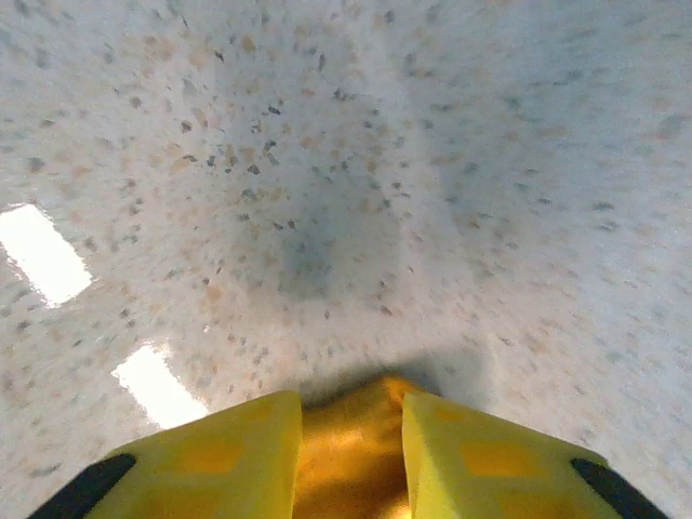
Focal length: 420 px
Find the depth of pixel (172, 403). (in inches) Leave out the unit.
4.5
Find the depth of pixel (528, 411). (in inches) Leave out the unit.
5.3
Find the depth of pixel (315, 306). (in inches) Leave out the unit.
4.4
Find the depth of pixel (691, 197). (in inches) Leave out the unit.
4.5
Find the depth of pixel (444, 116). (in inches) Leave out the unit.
3.8
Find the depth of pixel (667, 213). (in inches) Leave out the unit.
4.5
